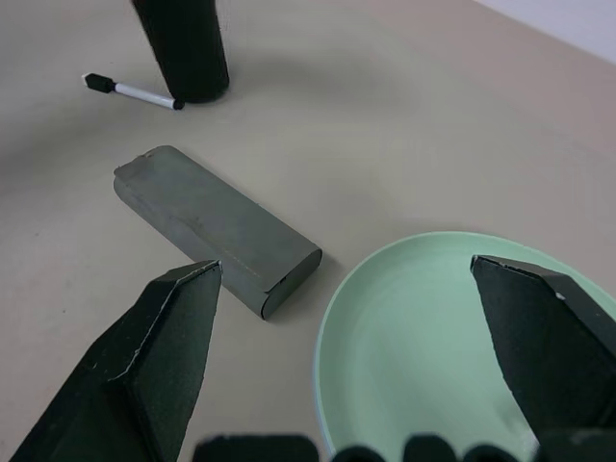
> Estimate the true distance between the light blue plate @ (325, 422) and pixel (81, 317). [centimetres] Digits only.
17.0
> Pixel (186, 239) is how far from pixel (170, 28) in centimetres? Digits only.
17.5
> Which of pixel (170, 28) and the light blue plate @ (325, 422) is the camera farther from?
pixel (170, 28)
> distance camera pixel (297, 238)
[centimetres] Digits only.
25.2
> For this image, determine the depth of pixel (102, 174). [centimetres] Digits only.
31.7
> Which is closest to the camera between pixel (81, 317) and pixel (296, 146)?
pixel (81, 317)
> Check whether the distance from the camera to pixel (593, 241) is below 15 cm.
no
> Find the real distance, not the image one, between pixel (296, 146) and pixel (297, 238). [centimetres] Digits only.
12.4
